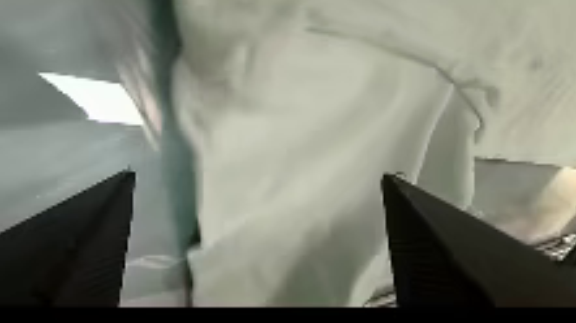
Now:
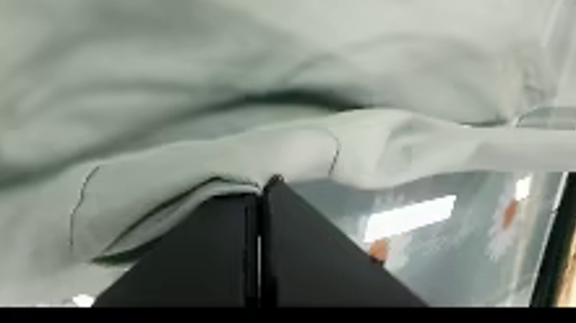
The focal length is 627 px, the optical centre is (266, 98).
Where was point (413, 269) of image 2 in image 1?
out of view
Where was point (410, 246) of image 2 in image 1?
out of view
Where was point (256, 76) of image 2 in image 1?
out of view
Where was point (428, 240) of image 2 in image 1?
out of view
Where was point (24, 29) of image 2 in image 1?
out of view
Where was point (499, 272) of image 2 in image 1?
out of view
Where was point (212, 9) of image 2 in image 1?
out of view
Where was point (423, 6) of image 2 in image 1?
out of view
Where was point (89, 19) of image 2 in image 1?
out of view
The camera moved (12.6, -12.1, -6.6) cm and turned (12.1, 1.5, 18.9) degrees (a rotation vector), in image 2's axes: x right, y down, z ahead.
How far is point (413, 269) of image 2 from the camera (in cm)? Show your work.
Same point in image 1: out of view, so can't triangulate
Depth ≈ 56.5 cm
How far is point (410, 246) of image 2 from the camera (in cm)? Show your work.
Same point in image 1: out of view, so can't triangulate
Depth ≈ 55.1 cm
